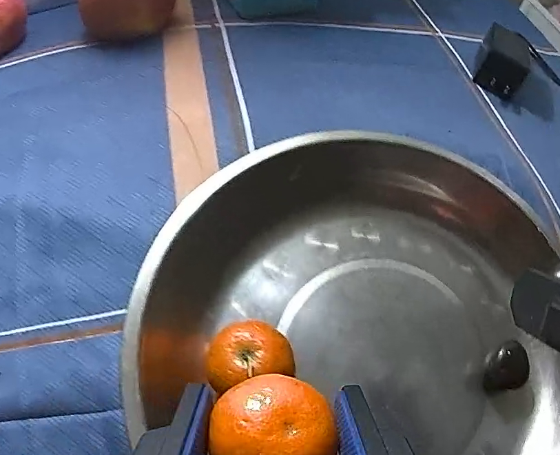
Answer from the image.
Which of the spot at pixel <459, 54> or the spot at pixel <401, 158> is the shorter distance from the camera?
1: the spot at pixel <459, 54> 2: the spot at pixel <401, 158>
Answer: 2: the spot at pixel <401, 158>
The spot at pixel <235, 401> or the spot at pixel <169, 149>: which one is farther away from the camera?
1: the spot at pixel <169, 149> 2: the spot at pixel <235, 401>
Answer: 1: the spot at pixel <169, 149>
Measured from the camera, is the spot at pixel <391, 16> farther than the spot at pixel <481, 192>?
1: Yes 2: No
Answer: 1: Yes
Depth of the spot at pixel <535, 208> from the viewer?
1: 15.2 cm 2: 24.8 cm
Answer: 2: 24.8 cm
